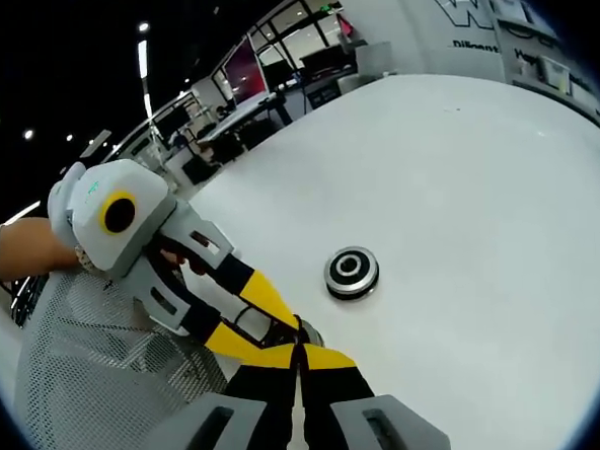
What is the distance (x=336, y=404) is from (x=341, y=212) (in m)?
0.204

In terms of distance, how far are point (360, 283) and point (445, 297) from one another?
0.220ft

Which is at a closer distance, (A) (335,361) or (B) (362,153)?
(A) (335,361)

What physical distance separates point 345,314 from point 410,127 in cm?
35.0

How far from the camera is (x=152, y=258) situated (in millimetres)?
134

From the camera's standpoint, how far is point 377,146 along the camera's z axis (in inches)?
12.45

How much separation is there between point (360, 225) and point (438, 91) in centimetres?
59.9

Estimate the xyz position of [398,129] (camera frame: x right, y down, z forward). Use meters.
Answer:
(0.181, -0.179, 0.338)

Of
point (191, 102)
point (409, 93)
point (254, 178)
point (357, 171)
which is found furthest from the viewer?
point (191, 102)

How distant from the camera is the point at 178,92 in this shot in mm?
4042

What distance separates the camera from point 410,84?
59.7cm

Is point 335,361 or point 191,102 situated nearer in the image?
point 335,361

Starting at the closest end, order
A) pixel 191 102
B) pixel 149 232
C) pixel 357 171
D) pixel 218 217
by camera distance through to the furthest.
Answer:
pixel 149 232, pixel 357 171, pixel 218 217, pixel 191 102

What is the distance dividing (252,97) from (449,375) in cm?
84.6

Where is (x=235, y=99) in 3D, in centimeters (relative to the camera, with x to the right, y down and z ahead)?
(-28.2, -55.9, 80.4)

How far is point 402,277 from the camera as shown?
151 mm

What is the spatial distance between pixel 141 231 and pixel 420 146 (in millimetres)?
347

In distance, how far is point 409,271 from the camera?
0.152m

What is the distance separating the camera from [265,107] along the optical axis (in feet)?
2.173

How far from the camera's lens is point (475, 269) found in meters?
0.123

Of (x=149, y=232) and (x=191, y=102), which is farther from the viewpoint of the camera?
(x=191, y=102)

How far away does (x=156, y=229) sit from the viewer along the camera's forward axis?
0.133 meters

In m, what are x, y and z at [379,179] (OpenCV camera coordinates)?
(0.099, -0.057, 0.251)
